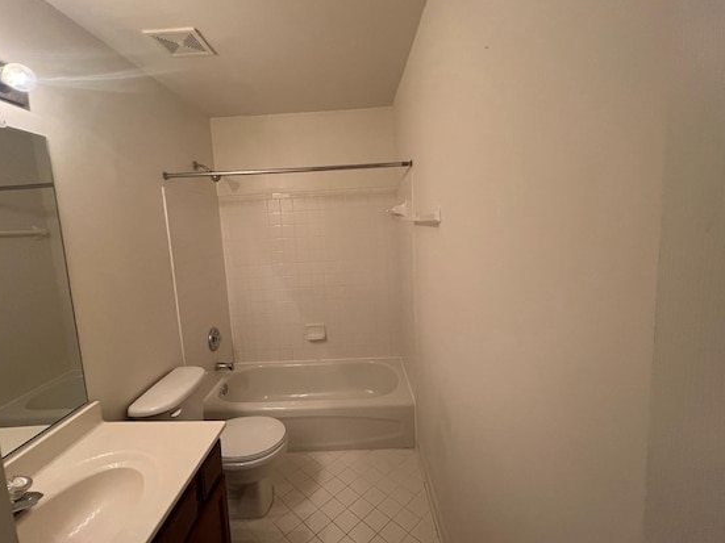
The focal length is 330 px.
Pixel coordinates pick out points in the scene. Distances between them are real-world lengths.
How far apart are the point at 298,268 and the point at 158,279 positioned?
1.14m

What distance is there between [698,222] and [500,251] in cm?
51

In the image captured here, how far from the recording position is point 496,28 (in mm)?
747

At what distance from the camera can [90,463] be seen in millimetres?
1068

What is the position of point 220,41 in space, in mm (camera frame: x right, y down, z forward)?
(-653, -1051, 1480)

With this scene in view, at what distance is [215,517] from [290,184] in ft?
7.03

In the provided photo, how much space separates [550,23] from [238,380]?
108 inches

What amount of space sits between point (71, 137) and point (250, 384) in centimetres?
206

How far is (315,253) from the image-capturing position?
2712 mm

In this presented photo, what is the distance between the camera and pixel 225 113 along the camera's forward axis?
245 cm

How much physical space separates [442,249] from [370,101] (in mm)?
1609

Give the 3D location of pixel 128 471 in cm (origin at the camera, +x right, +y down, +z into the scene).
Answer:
(-78, 66, 106)

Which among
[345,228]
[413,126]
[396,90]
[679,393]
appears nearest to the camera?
[679,393]

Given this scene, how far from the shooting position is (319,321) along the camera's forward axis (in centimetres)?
277

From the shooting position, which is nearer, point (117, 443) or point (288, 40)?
point (117, 443)

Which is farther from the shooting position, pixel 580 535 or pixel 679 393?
pixel 580 535

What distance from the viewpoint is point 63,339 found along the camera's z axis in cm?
115

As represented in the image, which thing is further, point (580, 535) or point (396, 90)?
point (396, 90)

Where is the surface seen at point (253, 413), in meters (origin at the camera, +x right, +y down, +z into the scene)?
(-0.73, 0.94, 2.17)

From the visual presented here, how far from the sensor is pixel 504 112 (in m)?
0.74

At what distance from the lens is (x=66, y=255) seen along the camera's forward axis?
117 cm

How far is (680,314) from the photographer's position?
324 mm

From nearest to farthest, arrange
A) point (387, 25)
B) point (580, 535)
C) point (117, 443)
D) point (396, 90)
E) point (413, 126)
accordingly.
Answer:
point (580, 535)
point (117, 443)
point (387, 25)
point (413, 126)
point (396, 90)
